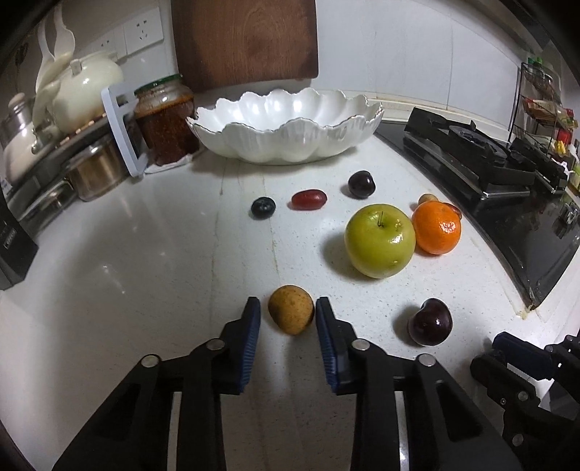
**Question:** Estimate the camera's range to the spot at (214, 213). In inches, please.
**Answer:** Around 8.4 inches.

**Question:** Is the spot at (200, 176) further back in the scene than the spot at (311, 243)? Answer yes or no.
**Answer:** Yes.

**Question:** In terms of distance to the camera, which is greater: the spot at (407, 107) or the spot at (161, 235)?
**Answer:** The spot at (407, 107).

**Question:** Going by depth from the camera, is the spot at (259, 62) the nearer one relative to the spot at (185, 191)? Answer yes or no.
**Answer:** No.

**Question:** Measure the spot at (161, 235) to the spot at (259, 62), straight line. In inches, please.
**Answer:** Around 14.2 inches.

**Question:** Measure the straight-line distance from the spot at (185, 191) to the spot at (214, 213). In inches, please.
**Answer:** Around 2.9 inches.

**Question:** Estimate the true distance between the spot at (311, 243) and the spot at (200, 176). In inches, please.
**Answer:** Around 7.5 inches.

